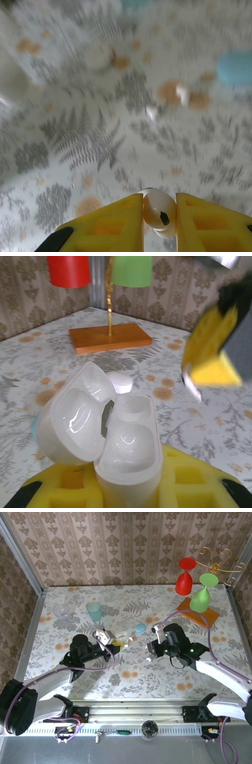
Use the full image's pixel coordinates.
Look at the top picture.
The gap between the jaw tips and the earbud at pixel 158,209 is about 1 centimetre.
